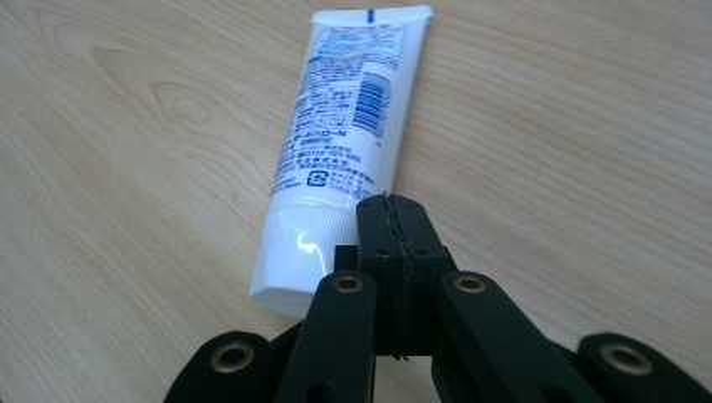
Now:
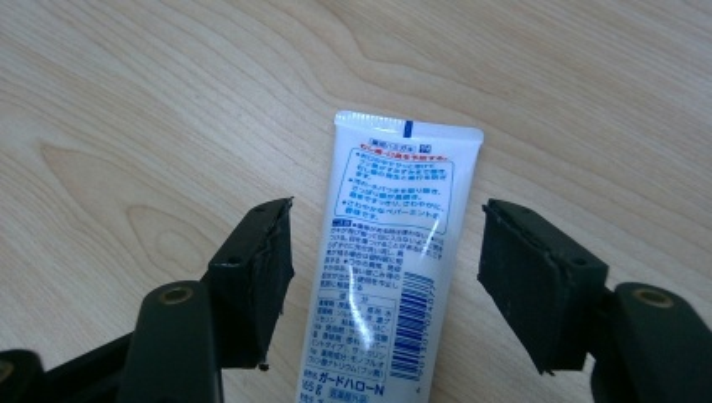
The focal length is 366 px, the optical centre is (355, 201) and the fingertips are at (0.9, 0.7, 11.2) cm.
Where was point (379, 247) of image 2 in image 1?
[343, 64]
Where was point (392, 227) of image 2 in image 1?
[354, 56]
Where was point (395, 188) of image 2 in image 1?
[359, 44]
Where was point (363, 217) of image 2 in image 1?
[332, 55]
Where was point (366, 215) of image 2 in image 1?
[335, 54]
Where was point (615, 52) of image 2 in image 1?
out of view
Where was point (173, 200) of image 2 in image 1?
[192, 77]
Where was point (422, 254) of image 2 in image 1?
[379, 64]
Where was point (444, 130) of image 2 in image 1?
[399, 11]
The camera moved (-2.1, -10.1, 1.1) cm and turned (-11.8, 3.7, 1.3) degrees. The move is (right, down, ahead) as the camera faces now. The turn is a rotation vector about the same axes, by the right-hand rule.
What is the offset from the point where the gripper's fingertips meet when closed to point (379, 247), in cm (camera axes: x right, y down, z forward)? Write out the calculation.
Match in image 1: (343, 64)
Lens distortion: small
With the camera's turn undone = (343, 64) rotated by (11.8, -3.7, -1.3) degrees = (312, -31)
Disparity in y = -31 - 247 = -278 px
Pixels from centre = -31 - 201 = -232 px
Depth = (focal length × move down - pixels from centre × move ahead) / disparity = (366 × (-10.1) - (-232) × 1.1) / (-278) = (-3696.6 - (-255.2)) / (-278) = -3441.4 / (-278) = 12.4 cm
Right of the camera = (x - centre x) × depth / focal length = (379 - 355) × 12.4 / 366 = 0.8 cm
Down from the camera = (y - centre y) × depth / focal length = (247 - 201) × 12.4 / 366 = 1.6 cm
Offset = (right, down, depth) - fingertips = (0.8, 1.6, 12.4) - (0.9, 0.7, 11.2) = (-0.1, 0.9, 1.2) cm
Between the fingers? maybe
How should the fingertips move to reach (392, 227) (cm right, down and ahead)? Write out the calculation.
Match in image 1: (354, 56)
Lens distortion: small
With the camera's turn undone = (354, 56) rotated by (11.8, -3.7, -1.3) degrees = (324, -41)
Disparity in y = -41 - 227 = -268 px
Pixels from centre = -41 - 201 = -242 px
Depth = (focal length × move down - pixels from centre × move ahead) / disparity = (366 × (-10.1) - (-242) × 1.1) / (-268) = (-3696.6 - (-266.2)) / (-268) = -3430.4 / (-268) = 12.8 cm
Right of the camera = (x - centre x) × depth / focal length = (392 - 355) × 12.8 / 366 = 1.3 cm
Down from the camera = (y - centre y) × depth / focal length = (227 - 201) × 12.8 / 366 = 0.9 cm
Offset = (right, down, depth) - fingertips = (1.3, 0.9, 12.8) - (0.9, 0.7, 11.2) = (0.4, 0.2, 1.6) cm
Between the fingers? maybe
